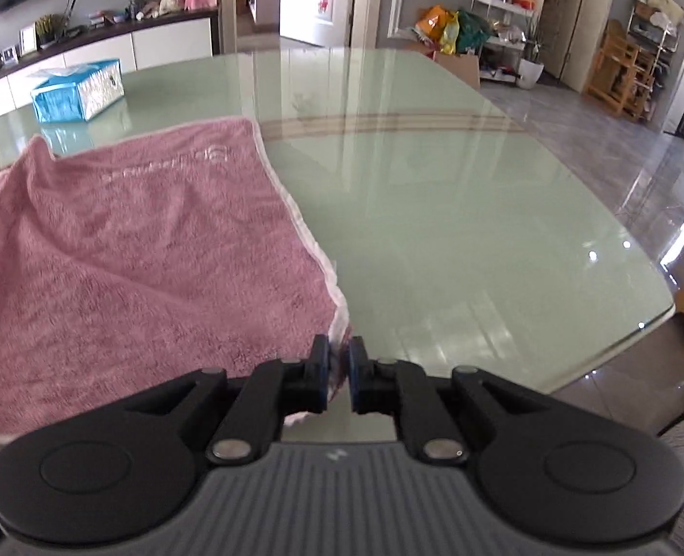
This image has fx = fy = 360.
Q: I'd like the distance from the camera to pixel (405, 9). [m]
A: The distance between the lens and pixel (405, 9) is 1.657 metres.
Q: Pixel (376, 333) or pixel (55, 119): which one is farther away from the camera?
A: When pixel (376, 333) and pixel (55, 119) are compared by camera distance, the farther is pixel (55, 119).
Q: Compute the depth of pixel (636, 187) in camera coordinates. [m]
A: The camera's distance to pixel (636, 187) comes out to 1.435 metres.
Q: What's the distance from my viewpoint to pixel (507, 123) in m?
A: The estimated depth of pixel (507, 123) from the camera is 0.435 metres.
Q: Which of these is closer to the viewer: pixel (569, 133) or pixel (27, 258)?
A: Of pixel (569, 133) and pixel (27, 258), the lower depth value goes to pixel (27, 258).
Q: How far do you reckon pixel (507, 123) is from pixel (55, 119) in m?
A: In the real scene, pixel (507, 123) and pixel (55, 119) are separated by 0.657 metres, point to point.
